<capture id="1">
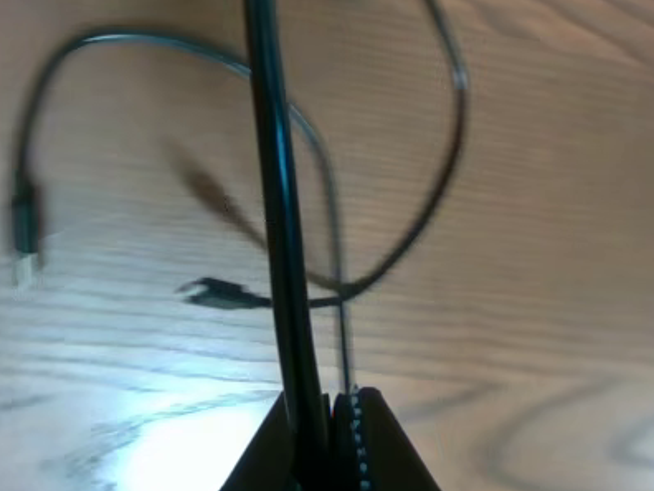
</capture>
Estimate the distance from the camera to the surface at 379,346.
~0.267 m

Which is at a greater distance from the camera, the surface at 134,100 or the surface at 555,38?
The surface at 555,38

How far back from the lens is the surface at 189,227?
~0.231 m

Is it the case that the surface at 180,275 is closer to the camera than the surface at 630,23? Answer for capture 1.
Yes

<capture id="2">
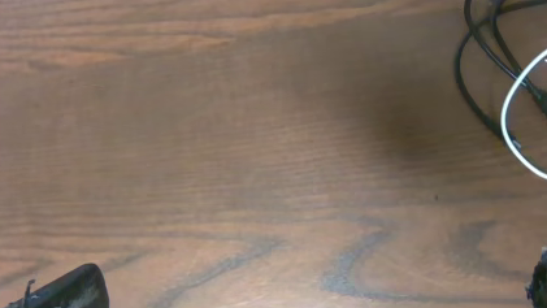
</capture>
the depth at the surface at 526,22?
~0.325 m

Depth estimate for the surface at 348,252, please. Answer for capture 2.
~0.312 m

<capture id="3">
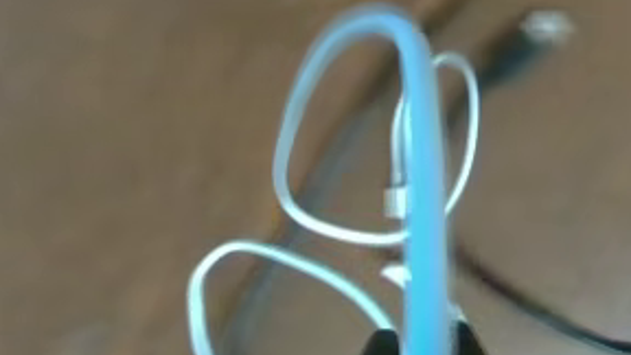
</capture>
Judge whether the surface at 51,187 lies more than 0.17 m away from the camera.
Yes

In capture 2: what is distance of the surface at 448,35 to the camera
~0.338 m

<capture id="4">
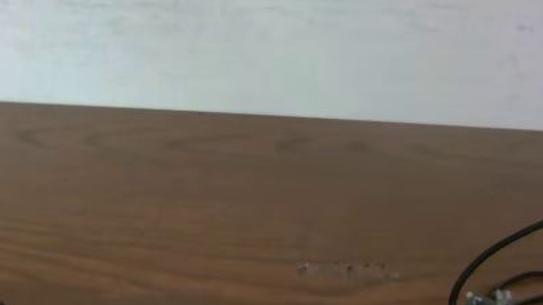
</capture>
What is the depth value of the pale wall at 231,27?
~0.559 m

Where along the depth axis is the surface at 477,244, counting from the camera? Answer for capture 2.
~0.292 m

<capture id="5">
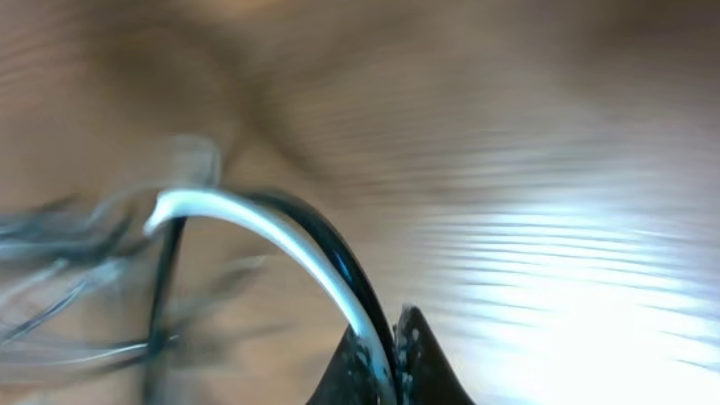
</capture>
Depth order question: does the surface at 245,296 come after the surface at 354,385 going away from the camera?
Yes

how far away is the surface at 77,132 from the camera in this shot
~0.347 m

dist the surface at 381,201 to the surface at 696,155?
~0.119 m

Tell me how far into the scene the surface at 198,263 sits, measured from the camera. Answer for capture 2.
~0.335 m

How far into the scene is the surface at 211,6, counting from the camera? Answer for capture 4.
~0.548 m

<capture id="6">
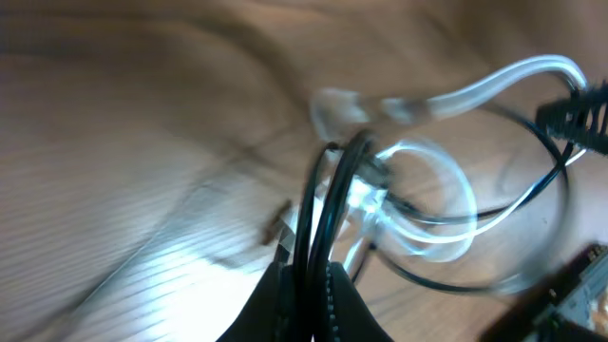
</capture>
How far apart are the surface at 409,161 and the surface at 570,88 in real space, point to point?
~0.304 m

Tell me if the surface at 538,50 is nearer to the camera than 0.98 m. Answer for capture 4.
Yes

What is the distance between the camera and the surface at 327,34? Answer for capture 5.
~0.190 m

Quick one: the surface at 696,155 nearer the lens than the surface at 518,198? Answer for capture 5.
Yes

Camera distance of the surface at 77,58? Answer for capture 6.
~0.169 m

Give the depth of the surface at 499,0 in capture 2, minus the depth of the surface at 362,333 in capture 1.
0.070 m

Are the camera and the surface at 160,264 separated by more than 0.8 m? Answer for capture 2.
No

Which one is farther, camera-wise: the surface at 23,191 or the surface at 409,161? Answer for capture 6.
The surface at 409,161

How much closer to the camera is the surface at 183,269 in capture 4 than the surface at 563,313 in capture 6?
0.058 m

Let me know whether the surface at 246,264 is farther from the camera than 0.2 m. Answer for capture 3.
Yes

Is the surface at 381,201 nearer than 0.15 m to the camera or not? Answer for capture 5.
No

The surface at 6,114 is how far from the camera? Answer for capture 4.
~0.573 m

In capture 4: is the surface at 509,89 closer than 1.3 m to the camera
Yes

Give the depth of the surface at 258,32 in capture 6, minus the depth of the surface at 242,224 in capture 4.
-0.181 m

